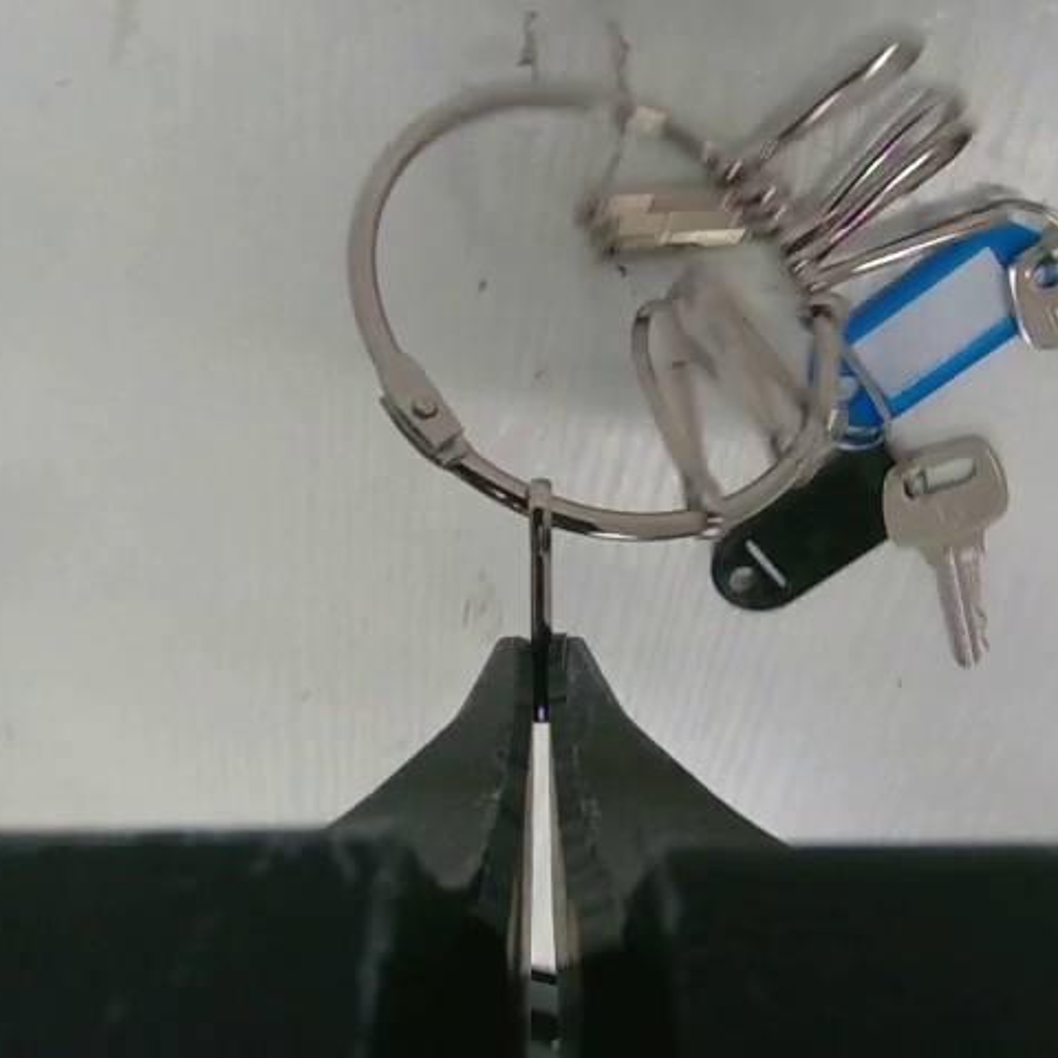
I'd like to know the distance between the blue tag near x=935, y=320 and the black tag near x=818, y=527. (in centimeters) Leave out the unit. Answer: 4.7
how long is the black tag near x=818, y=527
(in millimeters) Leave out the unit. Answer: 41
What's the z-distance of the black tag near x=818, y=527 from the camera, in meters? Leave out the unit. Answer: 0.199
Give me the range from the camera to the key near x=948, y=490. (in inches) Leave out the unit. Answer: 7.6
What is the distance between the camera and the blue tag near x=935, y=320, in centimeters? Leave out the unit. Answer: 18.0
